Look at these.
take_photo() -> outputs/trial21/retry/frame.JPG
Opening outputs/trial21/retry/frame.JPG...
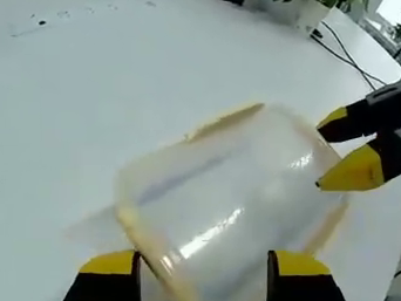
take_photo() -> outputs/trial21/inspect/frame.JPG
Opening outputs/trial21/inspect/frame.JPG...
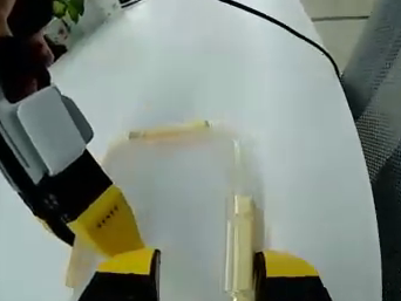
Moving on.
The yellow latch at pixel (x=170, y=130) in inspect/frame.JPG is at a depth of 27.2 cm.
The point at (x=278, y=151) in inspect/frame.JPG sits 21.9 cm from the camera.
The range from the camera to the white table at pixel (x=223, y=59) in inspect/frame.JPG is 32.2 cm.
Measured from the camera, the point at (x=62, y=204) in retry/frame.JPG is 17.2 cm away.
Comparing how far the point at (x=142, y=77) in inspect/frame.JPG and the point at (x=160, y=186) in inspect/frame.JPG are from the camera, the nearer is the point at (x=160, y=186) in inspect/frame.JPG.
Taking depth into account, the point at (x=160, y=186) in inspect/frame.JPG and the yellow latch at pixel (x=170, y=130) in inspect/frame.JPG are 6.7 cm apart.
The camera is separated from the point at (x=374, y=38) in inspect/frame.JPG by 17.8 cm.
